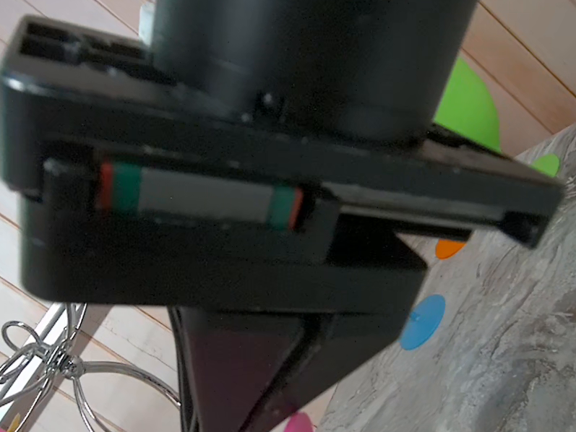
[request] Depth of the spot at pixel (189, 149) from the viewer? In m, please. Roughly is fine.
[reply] around 0.06 m
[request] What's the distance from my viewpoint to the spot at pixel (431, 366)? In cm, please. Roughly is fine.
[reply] around 52 cm
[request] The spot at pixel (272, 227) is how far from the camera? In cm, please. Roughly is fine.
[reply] around 7 cm
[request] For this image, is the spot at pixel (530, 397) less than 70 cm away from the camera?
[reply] yes
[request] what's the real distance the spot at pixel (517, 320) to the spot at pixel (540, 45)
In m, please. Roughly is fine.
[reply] around 0.34 m
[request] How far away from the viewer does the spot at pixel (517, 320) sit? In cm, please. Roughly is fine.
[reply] around 45 cm
